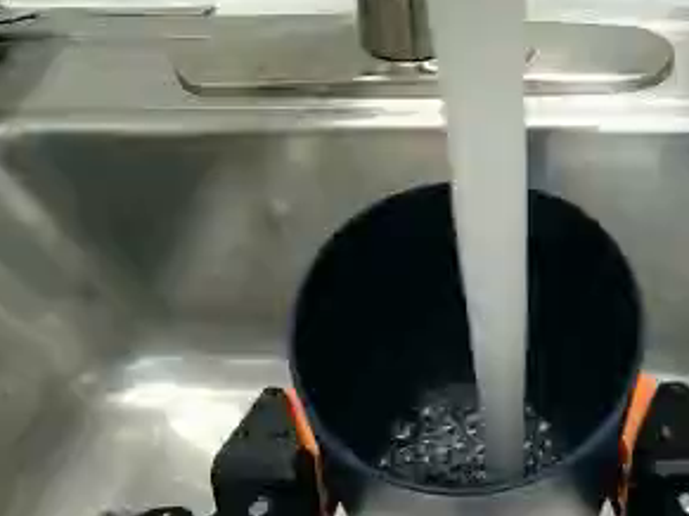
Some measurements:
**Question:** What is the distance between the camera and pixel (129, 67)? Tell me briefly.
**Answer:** About 35.1 centimeters from the camera.

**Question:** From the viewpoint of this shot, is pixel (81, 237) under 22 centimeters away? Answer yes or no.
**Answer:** no

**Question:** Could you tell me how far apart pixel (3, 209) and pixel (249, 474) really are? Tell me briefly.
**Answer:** It comes to 28.8 centimeters.

